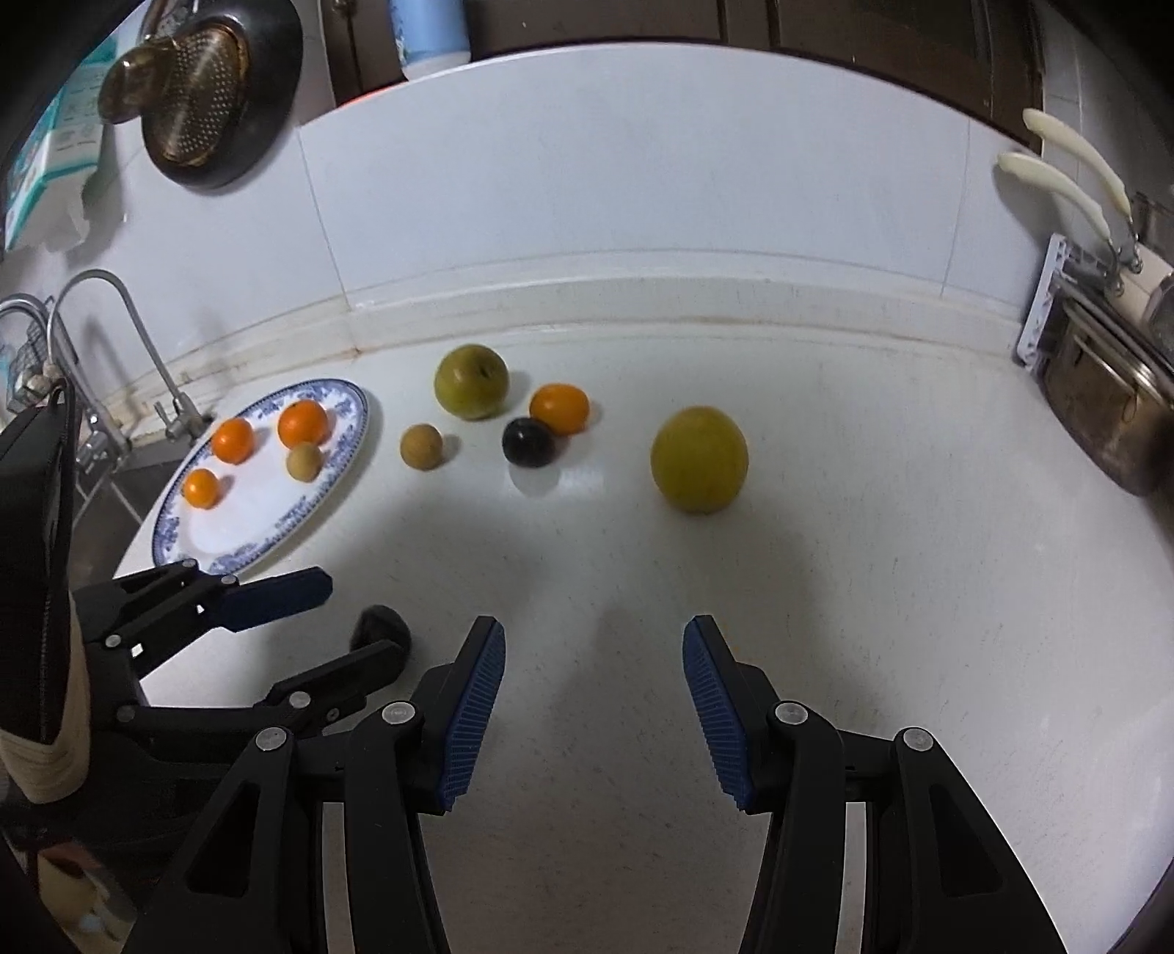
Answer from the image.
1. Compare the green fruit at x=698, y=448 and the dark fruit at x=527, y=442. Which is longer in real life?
green fruit
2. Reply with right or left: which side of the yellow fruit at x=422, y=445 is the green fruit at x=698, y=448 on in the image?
right
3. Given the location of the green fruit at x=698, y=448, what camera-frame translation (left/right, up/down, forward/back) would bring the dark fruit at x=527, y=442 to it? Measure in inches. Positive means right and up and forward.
3.2, -0.4, -1.8
